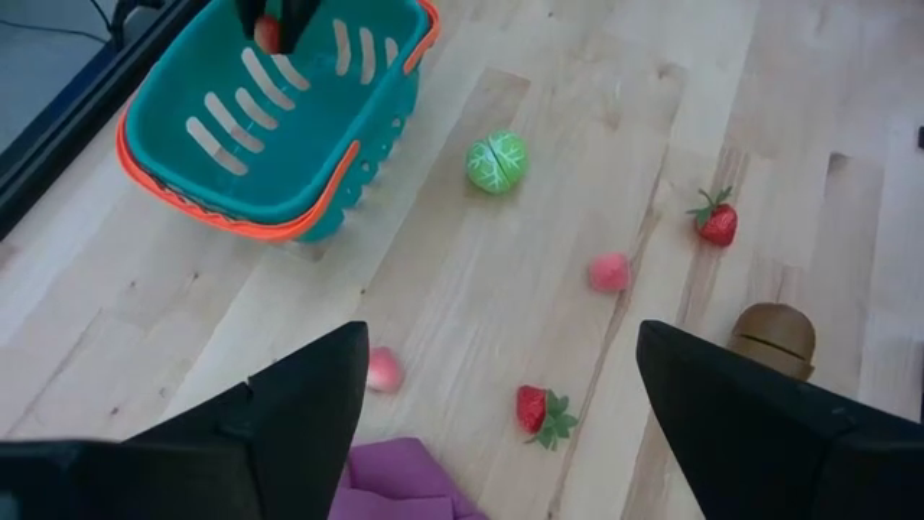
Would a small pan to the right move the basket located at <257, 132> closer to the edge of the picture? yes
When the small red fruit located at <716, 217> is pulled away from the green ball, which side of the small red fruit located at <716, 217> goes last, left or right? left
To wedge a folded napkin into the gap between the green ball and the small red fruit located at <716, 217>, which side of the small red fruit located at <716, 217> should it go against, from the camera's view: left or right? left
